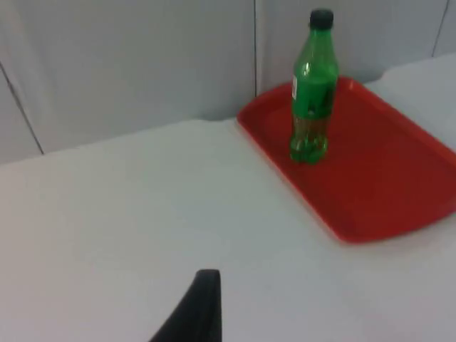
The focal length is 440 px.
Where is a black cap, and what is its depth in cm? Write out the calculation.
Pixel: (322, 18)
Endpoints: (310, 19), (333, 19)
Apparent span = 333 − 310 = 23 px
True span ≈ 2.8 cm
Depth = focal length × true span ÷ apparent span = 440 × 2.8 ÷ 23 = 53.6 cm
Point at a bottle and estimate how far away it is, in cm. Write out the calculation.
Pixel: (315, 73)
Endpoints: (292, 83), (334, 87)
Apparent span = √((334 − 292)² + (87 − 83)²) = 42 px
True span ≈ 5.9 cm
Depth = focal length × true span ÷ apparent span = 440 × 5.9 ÷ 42 = 61.8 cm
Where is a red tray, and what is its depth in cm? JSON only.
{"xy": [383, 181], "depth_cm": 66.5}
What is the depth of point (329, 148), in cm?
72.8
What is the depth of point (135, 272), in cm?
57.0
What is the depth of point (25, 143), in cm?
72.7
